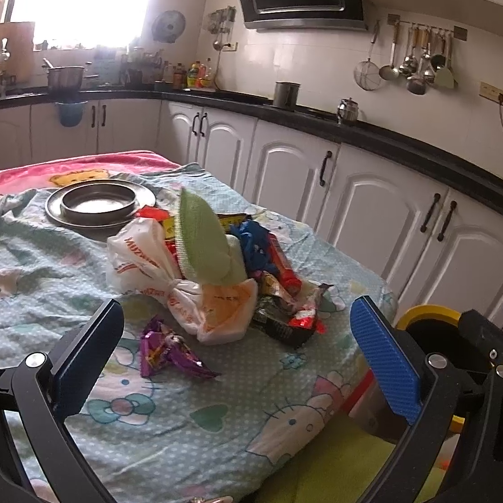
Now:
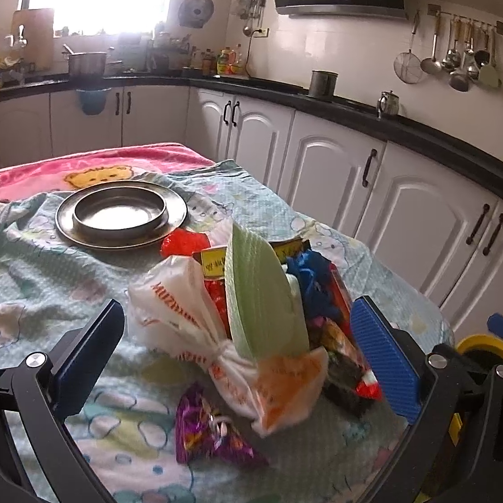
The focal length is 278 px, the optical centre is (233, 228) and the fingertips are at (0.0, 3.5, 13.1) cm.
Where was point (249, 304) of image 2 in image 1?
[193, 246]
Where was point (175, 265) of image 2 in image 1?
[142, 223]
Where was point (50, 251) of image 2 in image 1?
[43, 229]
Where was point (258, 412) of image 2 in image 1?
[202, 322]
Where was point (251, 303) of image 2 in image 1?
[195, 246]
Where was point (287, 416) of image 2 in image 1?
[224, 328]
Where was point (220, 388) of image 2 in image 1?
[174, 312]
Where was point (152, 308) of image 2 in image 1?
[125, 254]
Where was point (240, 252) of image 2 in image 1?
[186, 209]
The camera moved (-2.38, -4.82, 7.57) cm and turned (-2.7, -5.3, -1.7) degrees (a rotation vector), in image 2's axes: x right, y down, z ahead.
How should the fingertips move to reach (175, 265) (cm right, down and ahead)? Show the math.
In image 1: (142, 223)
Lens distortion: small
Without the rotation = (142, 223) rotated by (2.7, 5.3, 1.7) degrees = (170, 208)
Parallax in y = 208 − 265 = -57 px
Pixels from centre = 208 − 228 = -20 px
Depth = (focal length × move down − pixels from centre × move ahead) / parallax = (278 × (-4.82) − (-20) × 7.57) / (-57) = (-1339.96 − (-151.4)) / (-57) = -1188.56 / (-57) = 20.9 cm
Right of the camera ≈ -4.5 cm
Down from the camera ≈ 2.9 cm
Offset = (right, down, depth) − fingertips = (-4.5, 2.9, 20.9) − (0.0, 3.5, 13.1) = (-4.5, -0.6, 7.8) cm
Would closing now pinch that exact spot? no
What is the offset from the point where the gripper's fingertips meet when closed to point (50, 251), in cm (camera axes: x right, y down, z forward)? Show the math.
In image 1: (43, 229)
Lens distortion: too large to triangulate
Depth by eye ≈ 27.2 cm
Right of the camera ≈ -21.3 cm
Down from the camera ≈ 2.8 cm
Offset = (right, down, depth) − fingertips = (-21.3, 2.8, 27.2) − (0.0, 3.5, 13.1) = (-21.3, -0.7, 14.1) cm
Would closing now pinch that exact spot? no
